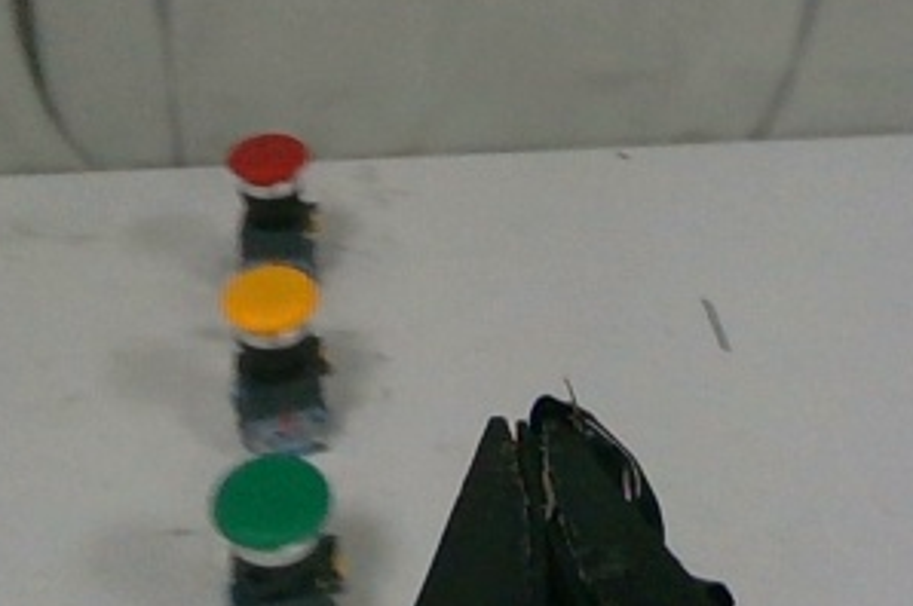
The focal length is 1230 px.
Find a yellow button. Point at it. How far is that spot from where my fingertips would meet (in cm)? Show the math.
Where the fingertips would meet: at (475, 441), depth ~ 10.0 cm
Yellow button: at (271, 298), depth ~ 46.5 cm
Forward = object depth - fingertip depth = 46.5 - 10.0 = 36.5 cm
Right of the fingertips ~ -4.9 cm
Down from the fingertips ~ 2.7 cm
Total distance = sqrt(forward**2 + right**2 + down**2) = sqrt(36.5**2 + (-4.9)**2 + 2.7**2) = 36.9 cm
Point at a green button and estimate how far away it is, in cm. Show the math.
Pixel: (271, 506)
Edges: (215, 501), (329, 501)
Size in pixels = 329 - 215 = 114 px
Real size ~ 3.5 cm
Depth = focal length * real size / size in pixels = 1230 * 3.5 / 114 = 37.8 cm
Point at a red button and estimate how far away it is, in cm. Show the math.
Pixel: (265, 160)
Edges: (228, 159), (307, 159)
Size in pixels = 307 - 228 = 79 px
Real size ~ 3.6 cm
Depth = focal length * real size / size in pixels = 1230 * 3.6 / 79 = 56.1 cm
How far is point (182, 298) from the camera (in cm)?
59.1
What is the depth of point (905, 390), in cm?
52.1
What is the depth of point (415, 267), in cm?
60.4
